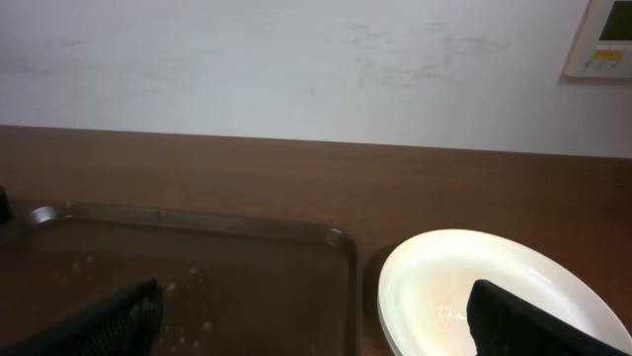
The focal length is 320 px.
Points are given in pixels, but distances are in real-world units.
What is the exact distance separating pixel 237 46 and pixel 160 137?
244 millimetres

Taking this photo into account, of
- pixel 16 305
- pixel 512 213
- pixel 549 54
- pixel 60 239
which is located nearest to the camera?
pixel 16 305

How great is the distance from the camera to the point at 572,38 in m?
0.51

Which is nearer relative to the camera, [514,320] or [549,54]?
[514,320]

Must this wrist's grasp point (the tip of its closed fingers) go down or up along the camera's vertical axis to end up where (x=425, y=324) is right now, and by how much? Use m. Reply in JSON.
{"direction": "down", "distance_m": 0.093}

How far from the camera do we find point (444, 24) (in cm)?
51.9

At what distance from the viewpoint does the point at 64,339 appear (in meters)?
0.06

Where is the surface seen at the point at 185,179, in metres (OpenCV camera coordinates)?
(-0.200, 0.004, 0.500)

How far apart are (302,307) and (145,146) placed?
47.7 centimetres

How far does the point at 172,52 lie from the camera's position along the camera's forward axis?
585mm

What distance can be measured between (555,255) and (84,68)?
818 mm

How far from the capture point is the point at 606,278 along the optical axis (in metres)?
0.33

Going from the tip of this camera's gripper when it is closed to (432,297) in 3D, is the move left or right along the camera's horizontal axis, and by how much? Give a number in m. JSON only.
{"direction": "right", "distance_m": 0.112}

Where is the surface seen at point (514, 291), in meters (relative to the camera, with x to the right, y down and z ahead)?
(0.194, 0.110, 0.304)

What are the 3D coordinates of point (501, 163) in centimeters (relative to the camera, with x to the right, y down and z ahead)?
(33.2, -2.3, 56.2)

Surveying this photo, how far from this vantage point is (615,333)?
249mm

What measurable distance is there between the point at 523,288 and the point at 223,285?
11.44 inches

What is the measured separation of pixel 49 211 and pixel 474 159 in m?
0.65

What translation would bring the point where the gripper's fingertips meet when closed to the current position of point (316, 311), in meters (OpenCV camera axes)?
(0.003, 0.086, 0.194)

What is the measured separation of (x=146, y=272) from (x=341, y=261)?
202 millimetres

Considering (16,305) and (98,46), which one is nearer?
(16,305)

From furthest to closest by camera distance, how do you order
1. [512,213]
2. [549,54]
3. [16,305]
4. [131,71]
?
1. [131,71]
2. [549,54]
3. [512,213]
4. [16,305]

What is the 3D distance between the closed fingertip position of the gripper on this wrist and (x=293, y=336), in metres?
0.20

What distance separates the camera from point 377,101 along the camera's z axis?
590mm

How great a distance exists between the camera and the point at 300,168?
53.8cm

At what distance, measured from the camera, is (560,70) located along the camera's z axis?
0.53 metres
